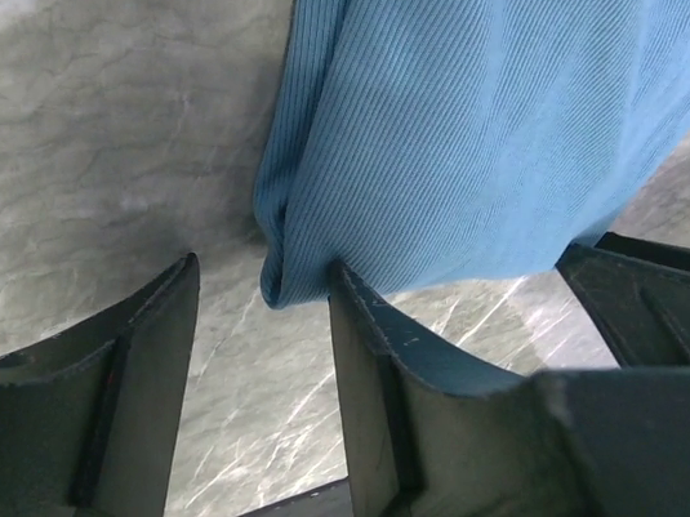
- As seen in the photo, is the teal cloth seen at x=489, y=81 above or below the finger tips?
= above
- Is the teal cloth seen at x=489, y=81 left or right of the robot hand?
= right
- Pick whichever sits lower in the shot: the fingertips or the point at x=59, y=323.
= the point at x=59, y=323
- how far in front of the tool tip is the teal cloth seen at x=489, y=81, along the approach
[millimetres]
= 30
